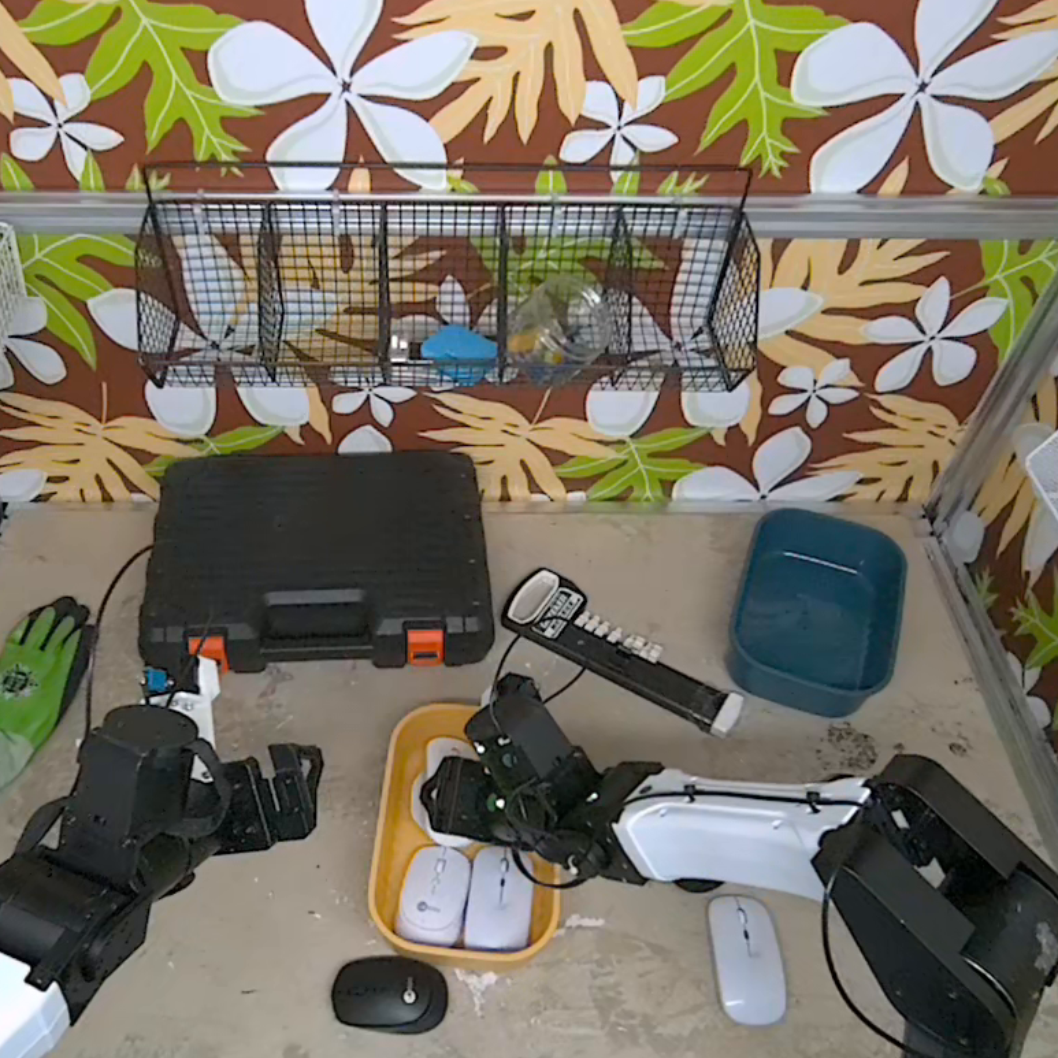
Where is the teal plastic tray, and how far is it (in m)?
(821, 594), 1.167 m
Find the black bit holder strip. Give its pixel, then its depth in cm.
(545, 602), 112.2 cm
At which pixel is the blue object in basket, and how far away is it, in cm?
(463, 355), 95.7 cm
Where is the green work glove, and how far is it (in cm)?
(45, 660), 106.4 cm
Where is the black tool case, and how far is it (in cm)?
(382, 556), 108.1 cm
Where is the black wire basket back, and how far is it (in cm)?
(288, 278), 99.4 cm
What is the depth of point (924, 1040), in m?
0.520
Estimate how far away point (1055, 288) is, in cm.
101.8
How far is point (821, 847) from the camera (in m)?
0.518
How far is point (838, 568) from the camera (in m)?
1.158
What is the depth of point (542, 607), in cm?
111.4
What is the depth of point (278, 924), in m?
0.909
